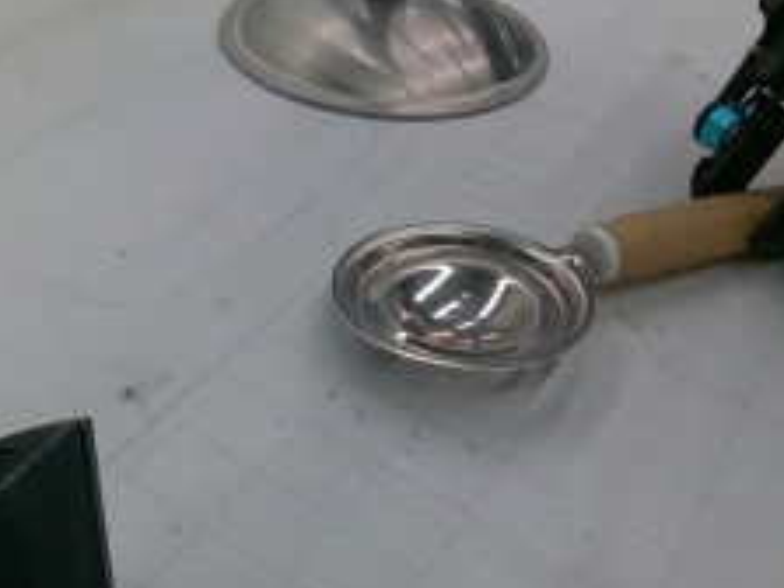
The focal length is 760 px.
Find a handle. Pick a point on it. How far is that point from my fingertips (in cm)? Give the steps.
Where the fingertips would meet: pixel (457, 460), depth ≈ 11.4 cm
Handle: pixel (656, 243), depth ≈ 23.8 cm
Forward = object depth − fingertip depth = 23.8 − 11.4 = 12.4 cm
Right of the fingertips ≈ 7.3 cm
Down from the fingertips ≈ -6.0 cm
Total distance = √(forward² + right² + down²) = √(12.4² + 7.3² + (-6.0)²) = 15.6 cm
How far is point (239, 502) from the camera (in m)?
0.18
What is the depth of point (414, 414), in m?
0.20
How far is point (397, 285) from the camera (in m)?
0.23
